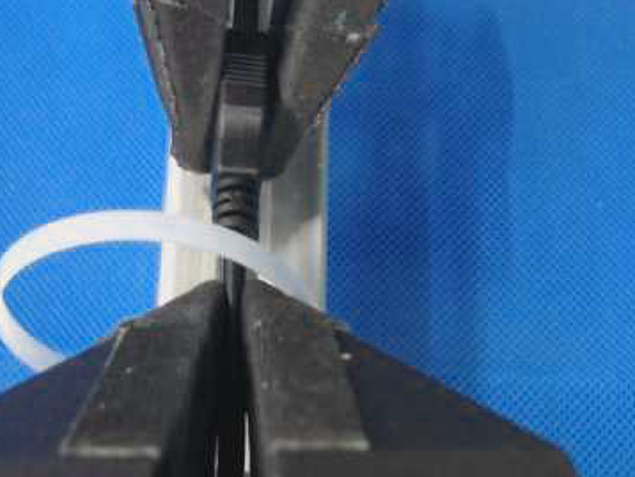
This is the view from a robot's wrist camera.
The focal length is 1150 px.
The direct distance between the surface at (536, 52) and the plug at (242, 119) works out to 124 millimetres.
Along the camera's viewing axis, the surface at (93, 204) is 233 millimetres out.
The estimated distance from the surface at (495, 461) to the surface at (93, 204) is 162 millimetres.
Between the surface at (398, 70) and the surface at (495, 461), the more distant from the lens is the surface at (398, 70).
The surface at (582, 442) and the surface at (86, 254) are 102 millimetres apart.
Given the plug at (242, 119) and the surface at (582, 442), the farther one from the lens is the surface at (582, 442).
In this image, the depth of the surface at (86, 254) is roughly 228 millimetres.
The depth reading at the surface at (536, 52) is 255 millimetres.
